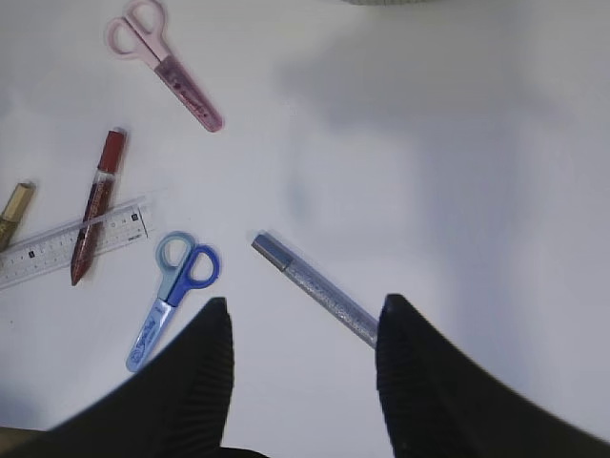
If someone pokes the left side of the pink scissors at (x=151, y=50) from the camera's perspective, does it slide farther or closer with respect to the silver pen at (x=327, y=295)?
closer

To move the view from the pink scissors at (x=151, y=50) over to the silver pen at (x=327, y=295), should the camera pan left or right?
right

Turning the picture 90 degrees anticlockwise into portrait, which half would hold the blue scissors at (x=178, y=281), the bottom or top?
bottom

In top-left-origin pixel coordinates, would checking whether the y of the silver pen at (x=327, y=295) exceeds the y of the pink scissors at (x=151, y=50) return true?
yes

Suppose the image is cut in two down the middle and only the right piece is saved. Is the blue scissors at (x=178, y=281) in the saved piece?
no

